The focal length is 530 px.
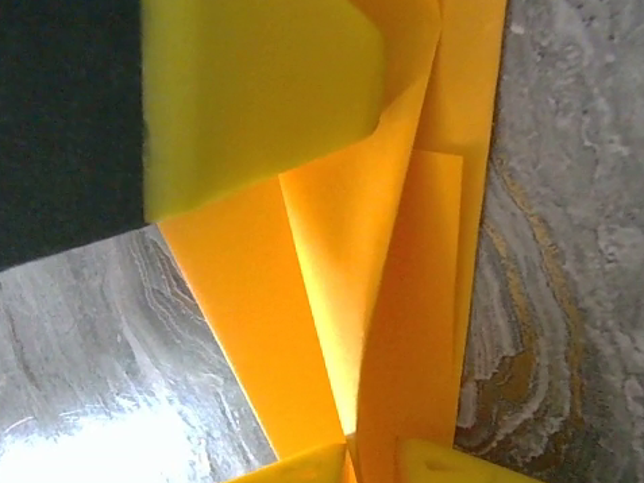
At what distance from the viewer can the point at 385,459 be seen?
0.09 m

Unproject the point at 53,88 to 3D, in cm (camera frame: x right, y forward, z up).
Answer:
(-2.4, 5.0, 1.4)

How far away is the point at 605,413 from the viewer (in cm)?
7.3

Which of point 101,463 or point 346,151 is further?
point 101,463

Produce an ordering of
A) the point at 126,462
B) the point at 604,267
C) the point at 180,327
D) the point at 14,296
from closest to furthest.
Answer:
the point at 604,267, the point at 180,327, the point at 126,462, the point at 14,296

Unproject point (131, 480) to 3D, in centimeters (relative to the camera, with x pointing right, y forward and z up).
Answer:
(-6.2, 17.4, -7.9)

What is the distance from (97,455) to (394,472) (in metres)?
0.14

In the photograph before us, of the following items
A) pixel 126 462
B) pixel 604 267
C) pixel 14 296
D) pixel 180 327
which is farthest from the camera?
pixel 14 296

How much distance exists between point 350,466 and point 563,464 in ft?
0.11

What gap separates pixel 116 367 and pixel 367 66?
133 mm

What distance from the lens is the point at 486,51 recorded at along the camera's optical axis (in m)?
0.08

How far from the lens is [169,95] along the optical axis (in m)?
0.06

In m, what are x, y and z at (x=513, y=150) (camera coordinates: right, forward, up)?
(0.029, 0.077, 0.014)

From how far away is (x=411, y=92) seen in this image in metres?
0.08

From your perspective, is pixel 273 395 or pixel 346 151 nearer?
pixel 346 151

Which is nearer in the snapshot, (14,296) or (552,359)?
(552,359)

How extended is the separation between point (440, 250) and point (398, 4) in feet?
0.13

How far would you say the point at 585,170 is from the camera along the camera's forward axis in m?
0.07

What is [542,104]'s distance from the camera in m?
0.07

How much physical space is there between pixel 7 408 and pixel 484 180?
0.795 feet

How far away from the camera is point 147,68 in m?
0.05

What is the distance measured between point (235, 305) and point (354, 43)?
0.217 feet

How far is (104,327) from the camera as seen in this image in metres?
0.17
